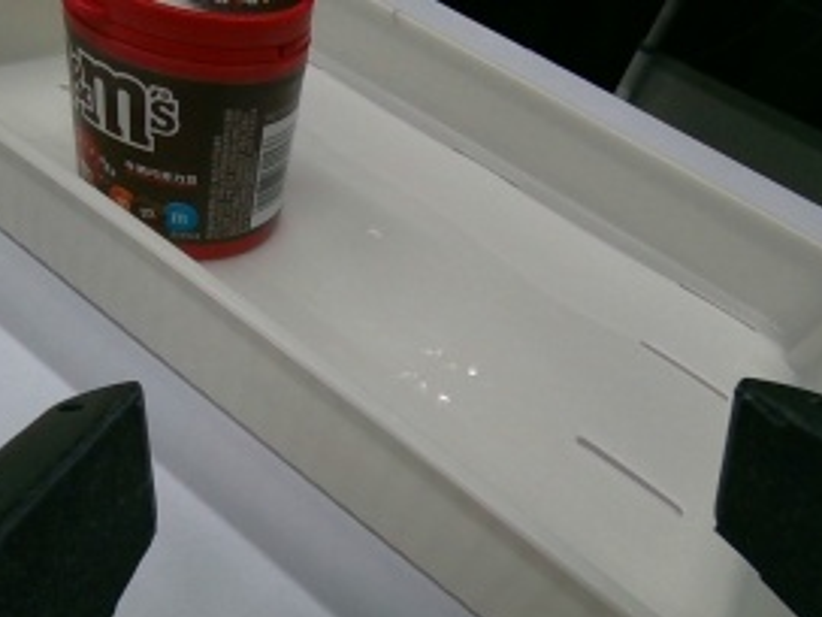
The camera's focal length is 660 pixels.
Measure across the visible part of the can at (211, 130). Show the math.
Actual span ≈ 6.0 cm
Endpoints: (77, 130), (294, 130)
Span in pixels = 294 - 77 = 217 px
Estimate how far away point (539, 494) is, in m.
0.181
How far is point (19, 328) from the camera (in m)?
0.174
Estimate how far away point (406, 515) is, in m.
0.145
